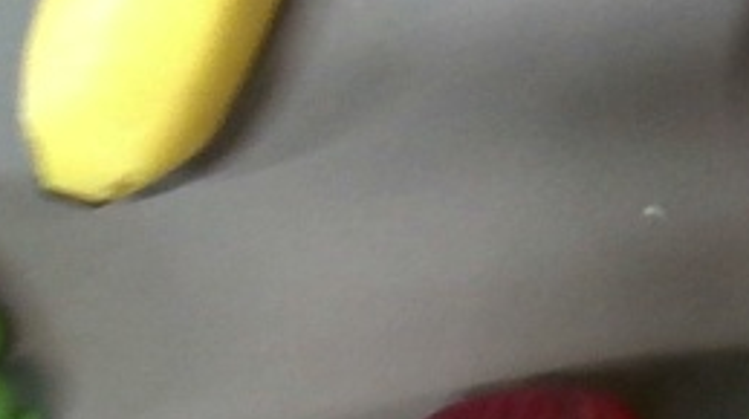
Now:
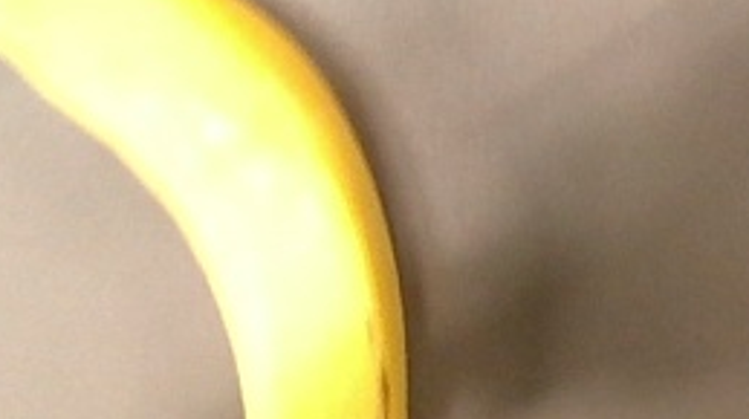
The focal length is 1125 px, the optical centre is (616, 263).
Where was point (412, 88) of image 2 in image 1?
out of view
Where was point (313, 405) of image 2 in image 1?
out of view
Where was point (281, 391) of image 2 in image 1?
out of view
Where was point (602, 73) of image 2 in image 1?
out of view
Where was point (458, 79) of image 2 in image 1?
out of view
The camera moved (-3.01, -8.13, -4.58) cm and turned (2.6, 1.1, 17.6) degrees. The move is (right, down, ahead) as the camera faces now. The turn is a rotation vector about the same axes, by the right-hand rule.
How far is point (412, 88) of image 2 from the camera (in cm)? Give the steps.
In image 1: out of view, so can't triangulate
Depth by eye: about 24.0 cm
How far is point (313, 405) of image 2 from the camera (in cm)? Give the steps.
In image 1: out of view, so can't triangulate
Depth by eye: about 22.4 cm
